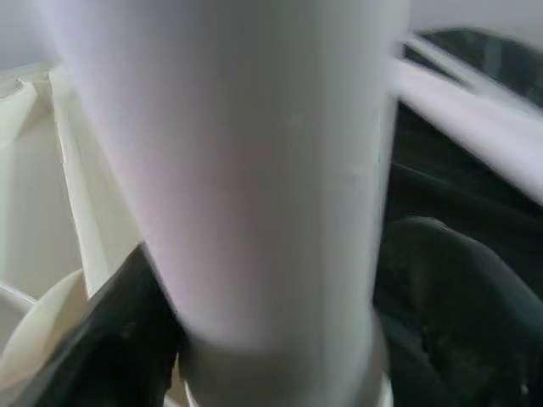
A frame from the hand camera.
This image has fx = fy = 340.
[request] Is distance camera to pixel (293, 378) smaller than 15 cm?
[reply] yes
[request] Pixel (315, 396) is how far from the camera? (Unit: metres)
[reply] ~0.064 m
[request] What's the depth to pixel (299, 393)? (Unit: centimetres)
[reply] ~6.3 cm
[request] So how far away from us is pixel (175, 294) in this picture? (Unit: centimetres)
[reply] ~6.2 cm
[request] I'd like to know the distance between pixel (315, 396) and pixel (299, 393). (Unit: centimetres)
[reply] ~0.3 cm
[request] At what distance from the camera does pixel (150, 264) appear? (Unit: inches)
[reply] ~2.6 in
